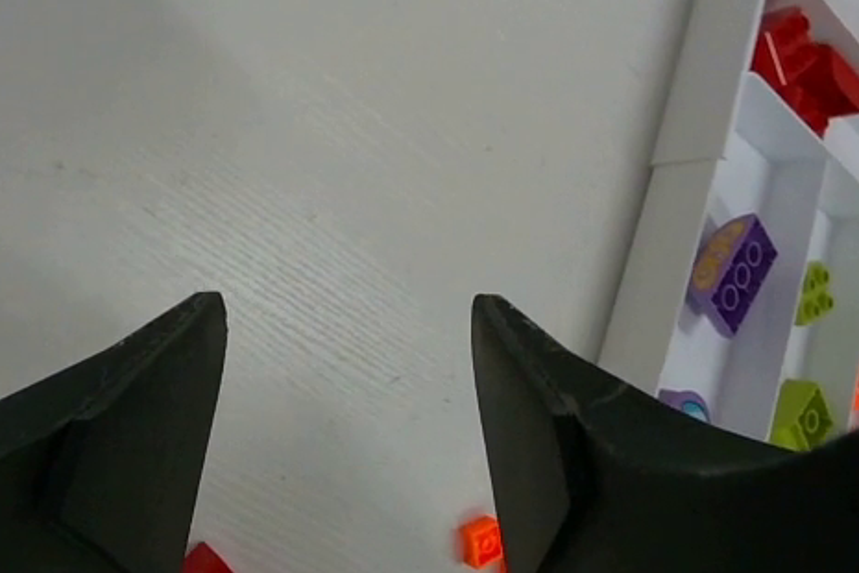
After a forward step of 270 millimetres, would the gripper's fingertips sit short of the purple brick at (734, 265)? Reply YES or NO. -> NO
From the camera's perspective, does the hand sit right or left of the purple brick at (734, 265)? -> Left
